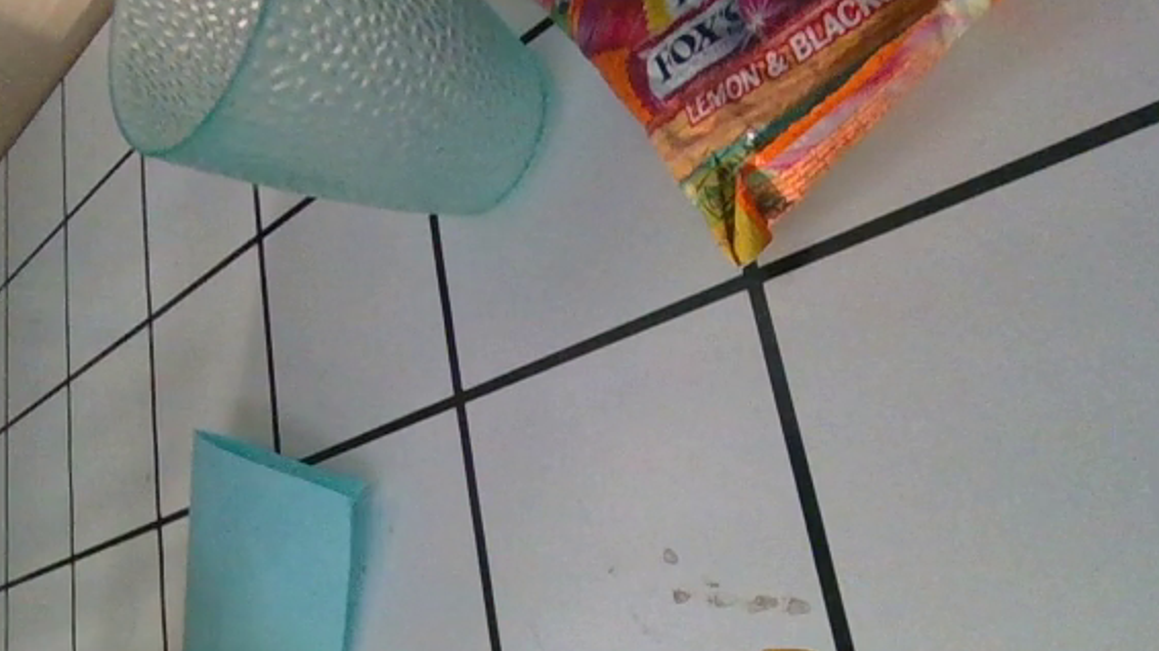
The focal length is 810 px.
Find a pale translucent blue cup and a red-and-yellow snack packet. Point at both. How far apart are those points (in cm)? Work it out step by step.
Pale translucent blue cup: pixel (299, 52), depth ≈ 16.2 cm
Red-and-yellow snack packet: pixel (758, 27), depth ≈ 16.6 cm
Gap across the image ≈ 9.4 cm
Depth gap = 16.6 − 16.2 = 0.4 cm
Distance = √(gap across the image² + depth gap²) = √(9.4² + 0.4²) = 9.4 cm
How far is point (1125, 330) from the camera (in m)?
0.143
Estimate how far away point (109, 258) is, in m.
0.432
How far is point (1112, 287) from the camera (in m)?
0.144
